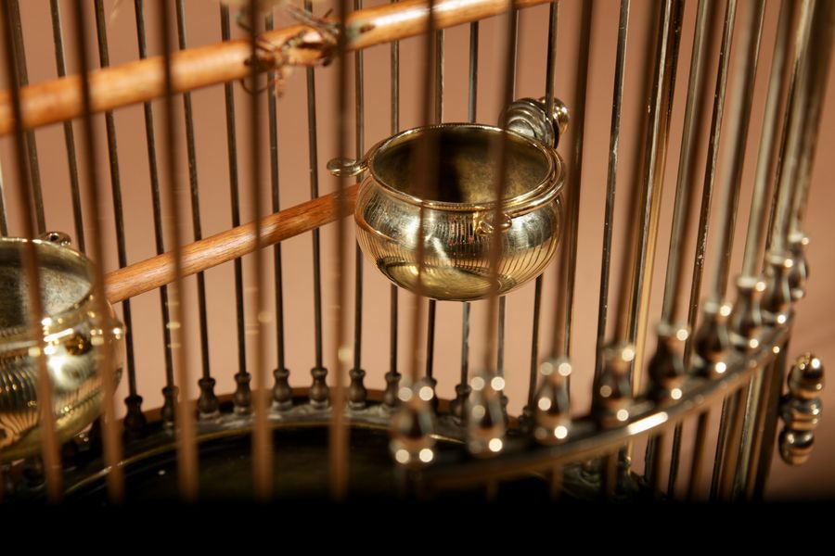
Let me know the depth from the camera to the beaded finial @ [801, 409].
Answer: Around 31.0 centimetres.
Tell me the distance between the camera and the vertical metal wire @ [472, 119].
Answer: Around 39.4 centimetres.
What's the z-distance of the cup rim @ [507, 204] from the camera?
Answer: Around 33.4 centimetres.
